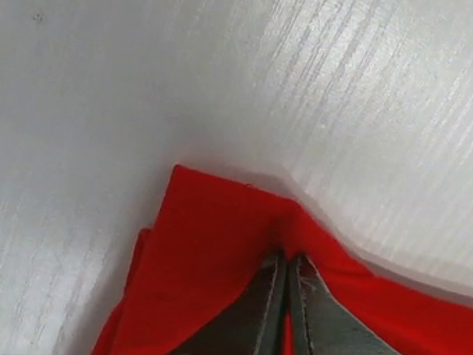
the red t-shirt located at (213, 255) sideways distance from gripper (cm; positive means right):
-1.9
